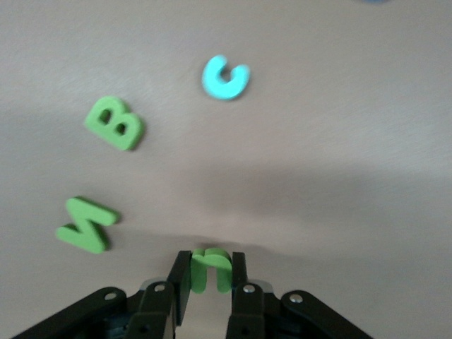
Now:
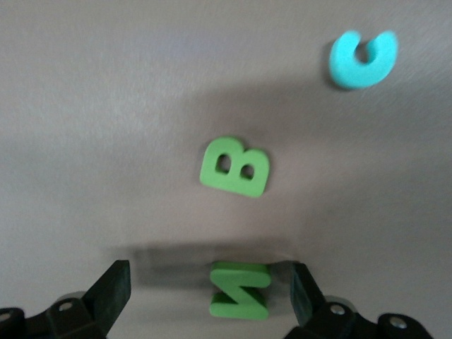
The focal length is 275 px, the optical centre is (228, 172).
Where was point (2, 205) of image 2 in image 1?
out of view
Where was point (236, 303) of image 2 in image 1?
[79, 232]
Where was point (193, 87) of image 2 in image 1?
[104, 53]
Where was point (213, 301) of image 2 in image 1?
[61, 225]
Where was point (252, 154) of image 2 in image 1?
[129, 117]
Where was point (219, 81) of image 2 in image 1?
[125, 57]
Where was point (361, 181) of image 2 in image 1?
[204, 167]
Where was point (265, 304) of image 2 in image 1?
[104, 242]
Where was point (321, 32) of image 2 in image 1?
[205, 51]
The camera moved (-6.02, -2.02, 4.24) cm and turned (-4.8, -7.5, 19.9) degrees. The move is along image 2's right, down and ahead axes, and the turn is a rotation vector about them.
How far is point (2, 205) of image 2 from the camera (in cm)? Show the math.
Same point in image 1: out of view, so can't triangulate
Depth by eye ≈ 15.0 cm
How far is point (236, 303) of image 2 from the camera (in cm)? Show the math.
Same point in image 1: (79, 232)
Lens distortion: small
Without the rotation = (79, 232) rotated by (4.8, 7.5, -19.9) degrees = (147, 244)
Shift in x = 147 − 236 = -89 px
Pixels from centre = 147 − 228 = -81 px
Depth = (focal length × move right − pixels from centre × move ahead) ÷ shift = (275 × (-6.02) − (-81) × 4.24) ÷ (-89) = (-1655.5 − (-343.44)) ÷ (-89) = -1312.06 ÷ (-89) = 14.7 cm
